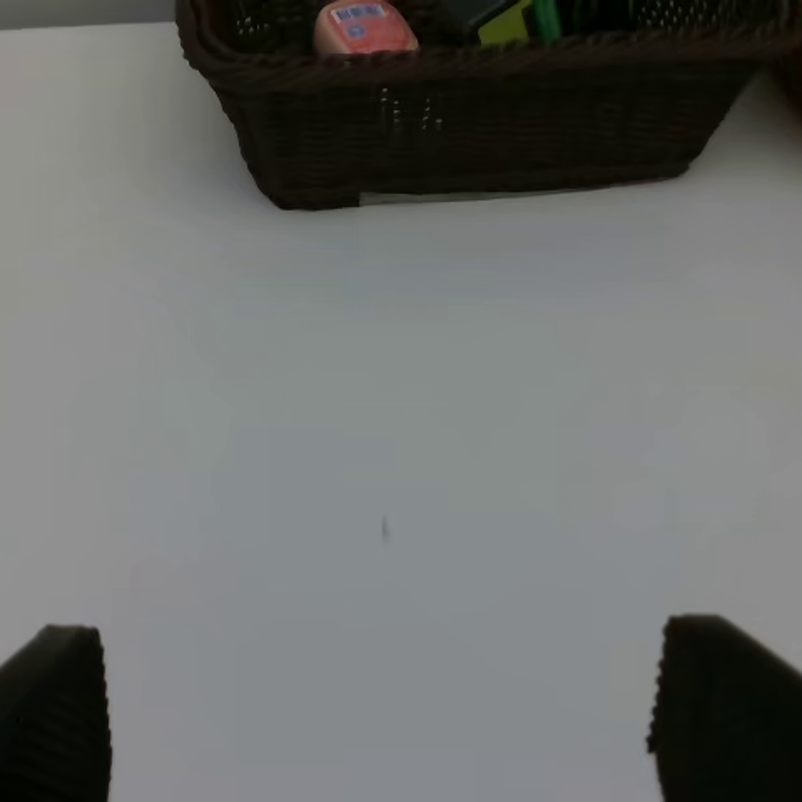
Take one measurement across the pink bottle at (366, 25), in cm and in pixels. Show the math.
Real span ≈ 5.0 cm
Edges: (315, 28), (406, 24)
Span in pixels = √((406 - 315)² + (28 - 24)²) = 91 px
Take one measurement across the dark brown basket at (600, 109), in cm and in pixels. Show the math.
Real span ≈ 25.4 cm
Edges: (223, 104), (730, 104)
Span in pixels = 730 - 223 = 507 px
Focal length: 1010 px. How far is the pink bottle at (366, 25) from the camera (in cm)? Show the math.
Depth = focal length × real span / span in pixels = 1010 × 5.0 / 91 = 55.5 cm
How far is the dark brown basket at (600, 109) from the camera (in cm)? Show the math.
Depth = focal length × real span / span in pixels = 1010 × 25.4 / 507 = 50.6 cm
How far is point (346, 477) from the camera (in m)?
0.449
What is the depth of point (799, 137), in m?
0.586
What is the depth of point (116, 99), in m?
0.601
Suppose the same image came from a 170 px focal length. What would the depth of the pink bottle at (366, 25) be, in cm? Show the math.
Depth = focal length × real span / span in pixels = 170 × 5.0 / 91 = 9.3 cm
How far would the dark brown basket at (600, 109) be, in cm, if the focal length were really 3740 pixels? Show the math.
Depth = focal length × real span / span in pixels = 3740 × 25.4 / 507 = 187.4 cm
